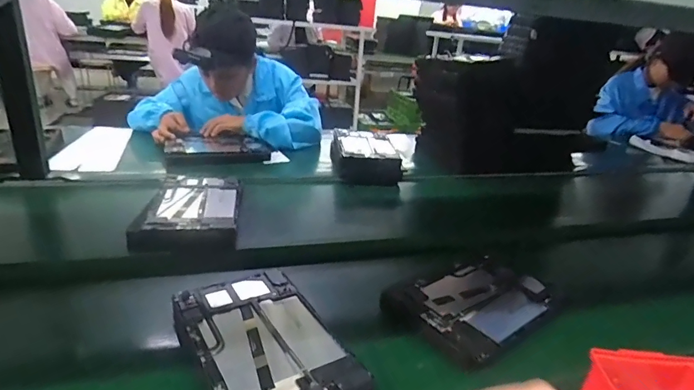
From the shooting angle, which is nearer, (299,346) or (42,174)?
(299,346)

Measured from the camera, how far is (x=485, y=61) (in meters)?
1.059

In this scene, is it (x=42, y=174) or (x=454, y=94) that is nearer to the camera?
(x=42, y=174)

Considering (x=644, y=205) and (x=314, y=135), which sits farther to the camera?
(x=644, y=205)

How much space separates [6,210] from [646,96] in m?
1.985

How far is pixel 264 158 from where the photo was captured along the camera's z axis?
107.4 cm

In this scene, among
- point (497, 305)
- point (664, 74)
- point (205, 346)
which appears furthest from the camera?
point (664, 74)

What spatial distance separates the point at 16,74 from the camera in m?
0.768

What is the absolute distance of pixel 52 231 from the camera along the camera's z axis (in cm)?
88.2

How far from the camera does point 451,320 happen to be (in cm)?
55.2

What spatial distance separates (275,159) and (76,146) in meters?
0.489

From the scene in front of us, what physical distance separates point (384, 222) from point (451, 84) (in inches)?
16.36

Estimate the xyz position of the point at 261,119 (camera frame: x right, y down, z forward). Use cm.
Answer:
(-22.9, -20.2, 114.1)

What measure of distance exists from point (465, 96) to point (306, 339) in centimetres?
81.7

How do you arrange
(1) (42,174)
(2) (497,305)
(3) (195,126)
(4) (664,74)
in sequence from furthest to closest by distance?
(4) (664,74) > (3) (195,126) > (1) (42,174) > (2) (497,305)

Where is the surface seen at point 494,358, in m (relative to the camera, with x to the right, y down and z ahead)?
(0.172, 0.191, 0.499)

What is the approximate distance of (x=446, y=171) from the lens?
1.210m

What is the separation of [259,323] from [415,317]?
0.200 metres

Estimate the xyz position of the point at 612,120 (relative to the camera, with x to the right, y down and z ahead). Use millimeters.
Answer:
(949, -265, 1523)

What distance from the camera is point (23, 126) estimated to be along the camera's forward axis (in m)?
0.800

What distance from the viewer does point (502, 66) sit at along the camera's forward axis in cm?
108.3

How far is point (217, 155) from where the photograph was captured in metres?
1.041

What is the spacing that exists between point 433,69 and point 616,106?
0.878 metres
